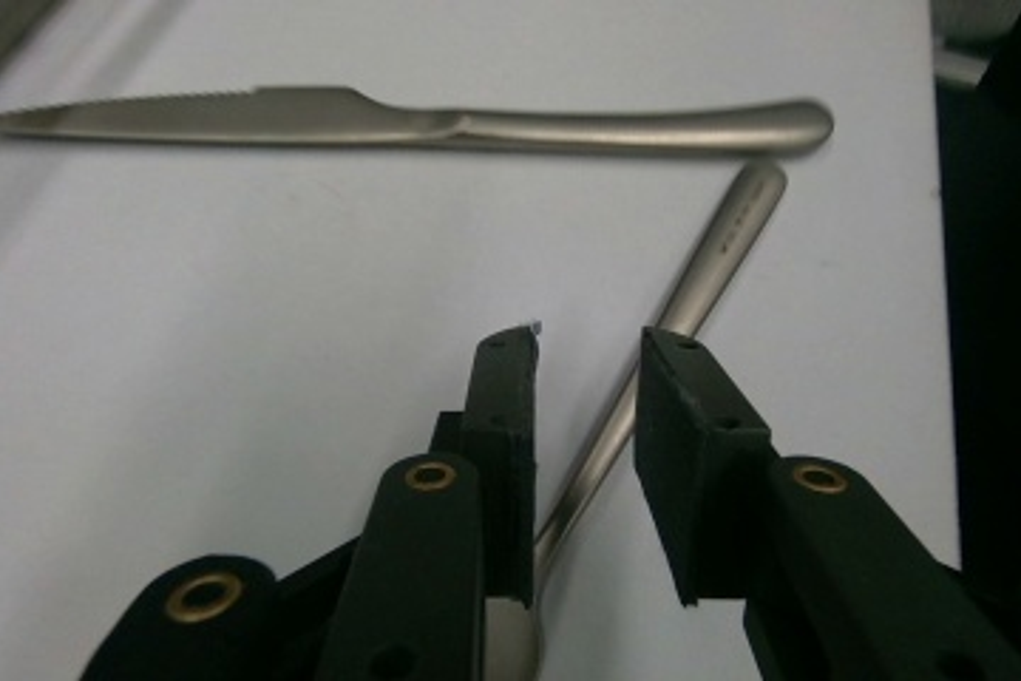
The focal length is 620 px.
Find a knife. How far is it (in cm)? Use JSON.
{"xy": [358, 117], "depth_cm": 16.6}
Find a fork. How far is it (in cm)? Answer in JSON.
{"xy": [699, 279], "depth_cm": 15.3}
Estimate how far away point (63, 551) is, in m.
0.118
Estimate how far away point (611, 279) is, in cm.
15.2
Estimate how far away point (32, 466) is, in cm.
12.5
